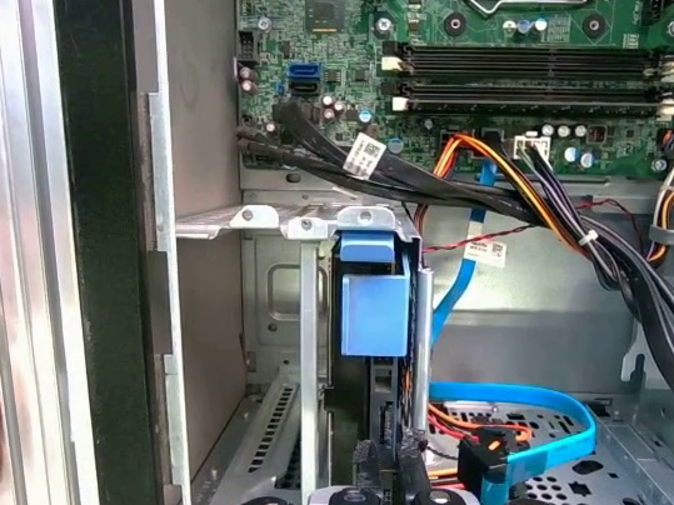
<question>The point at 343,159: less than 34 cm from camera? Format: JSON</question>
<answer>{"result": true}</answer>
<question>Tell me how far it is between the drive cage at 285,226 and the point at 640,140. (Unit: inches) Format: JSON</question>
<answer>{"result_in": 9.0}</answer>
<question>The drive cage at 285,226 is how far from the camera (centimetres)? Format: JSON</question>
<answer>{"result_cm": 15.2}</answer>
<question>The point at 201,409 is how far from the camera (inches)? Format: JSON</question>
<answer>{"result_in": 9.1}</answer>
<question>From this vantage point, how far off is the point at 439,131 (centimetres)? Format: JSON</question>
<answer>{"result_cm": 27.6}</answer>
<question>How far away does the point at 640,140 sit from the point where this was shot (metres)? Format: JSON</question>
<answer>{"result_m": 0.271}</answer>
